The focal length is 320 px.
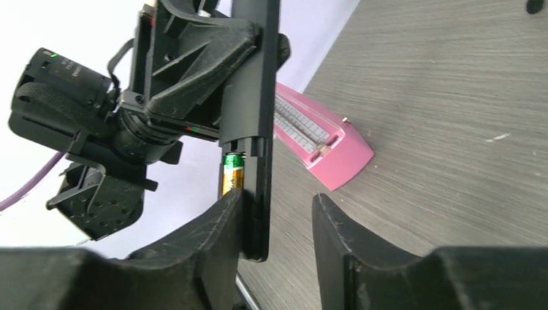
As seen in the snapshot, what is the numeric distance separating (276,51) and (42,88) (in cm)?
18.9

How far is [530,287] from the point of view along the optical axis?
0.031 m

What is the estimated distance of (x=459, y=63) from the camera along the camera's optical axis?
44.7cm

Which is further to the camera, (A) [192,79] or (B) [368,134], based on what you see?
(B) [368,134]

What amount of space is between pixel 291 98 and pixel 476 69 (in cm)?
25.4

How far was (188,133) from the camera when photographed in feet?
0.708

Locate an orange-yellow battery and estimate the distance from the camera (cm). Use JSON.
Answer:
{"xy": [232, 173], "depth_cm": 15.2}

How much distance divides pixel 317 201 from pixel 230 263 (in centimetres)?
4.3

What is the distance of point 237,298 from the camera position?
539mm

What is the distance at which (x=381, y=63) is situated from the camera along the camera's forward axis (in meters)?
0.571

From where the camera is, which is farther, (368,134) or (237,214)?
(368,134)

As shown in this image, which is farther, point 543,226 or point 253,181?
point 543,226

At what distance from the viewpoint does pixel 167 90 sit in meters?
0.178

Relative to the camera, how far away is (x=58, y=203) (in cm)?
27.8

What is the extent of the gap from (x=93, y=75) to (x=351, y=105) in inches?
17.02

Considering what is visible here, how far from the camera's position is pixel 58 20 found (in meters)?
0.554

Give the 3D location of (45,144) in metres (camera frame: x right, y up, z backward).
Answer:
(-0.184, 0.008, -0.259)

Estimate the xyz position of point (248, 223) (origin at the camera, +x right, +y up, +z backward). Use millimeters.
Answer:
(-11, -30, -137)
